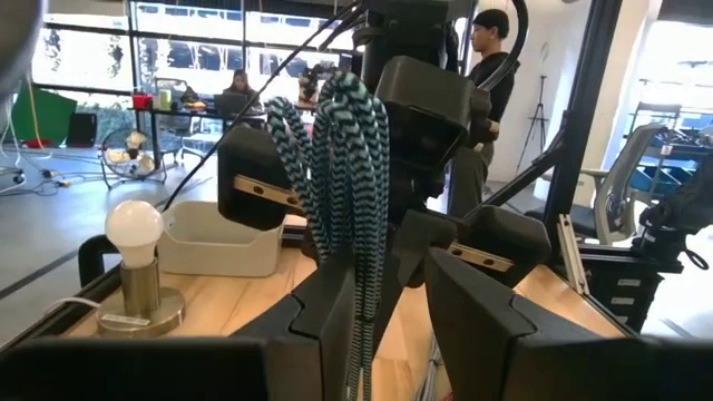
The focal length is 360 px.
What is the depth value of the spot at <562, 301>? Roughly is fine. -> ~58 centimeters
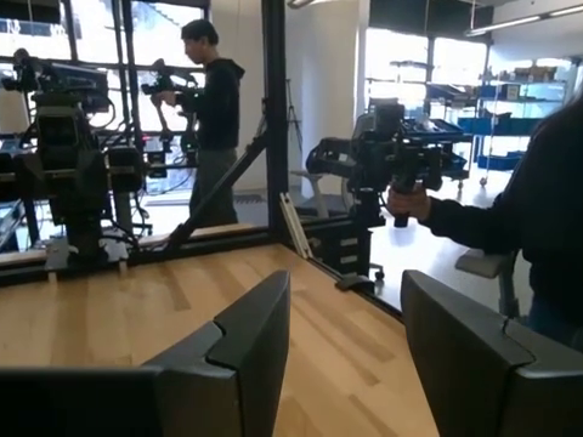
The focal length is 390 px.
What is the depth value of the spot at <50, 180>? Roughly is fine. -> ~52 centimeters
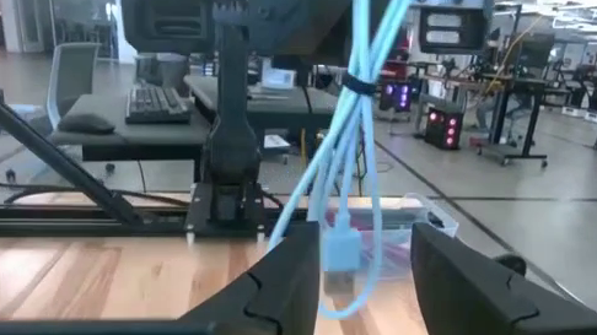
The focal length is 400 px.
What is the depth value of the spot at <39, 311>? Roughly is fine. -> ~45 centimeters
